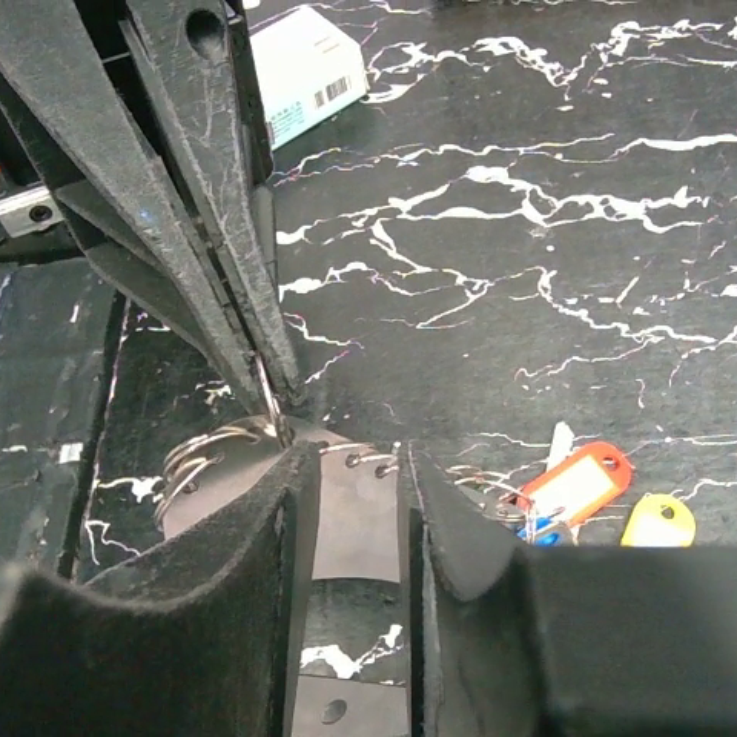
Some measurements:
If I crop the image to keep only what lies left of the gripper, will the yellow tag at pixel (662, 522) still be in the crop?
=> no
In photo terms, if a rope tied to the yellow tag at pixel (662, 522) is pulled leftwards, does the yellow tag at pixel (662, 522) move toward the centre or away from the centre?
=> toward the centre
